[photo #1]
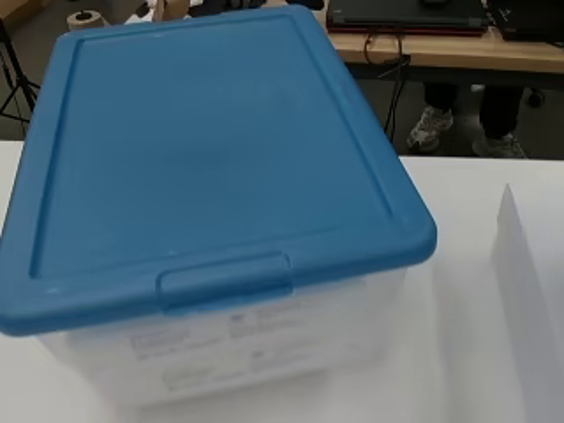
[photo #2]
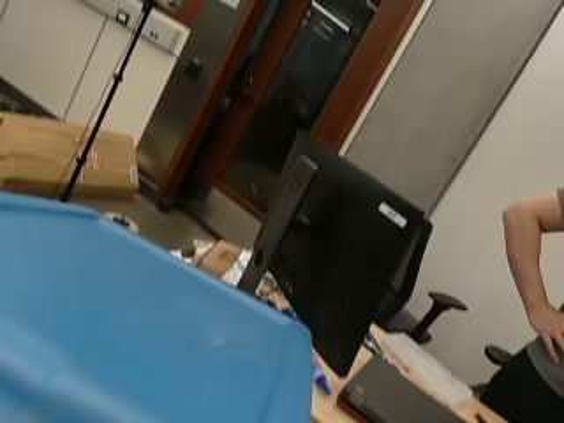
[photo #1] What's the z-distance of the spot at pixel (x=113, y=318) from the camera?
0.344 m.

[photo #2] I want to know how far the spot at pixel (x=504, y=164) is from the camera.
2.978 m.

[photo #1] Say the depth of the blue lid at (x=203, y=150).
0.452 m.

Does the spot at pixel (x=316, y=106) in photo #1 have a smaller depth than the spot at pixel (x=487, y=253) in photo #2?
Yes.

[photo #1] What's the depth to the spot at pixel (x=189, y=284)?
0.347 m.

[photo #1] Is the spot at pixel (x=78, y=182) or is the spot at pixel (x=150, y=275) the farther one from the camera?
The spot at pixel (x=78, y=182).

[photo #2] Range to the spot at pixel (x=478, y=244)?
3.030 m.

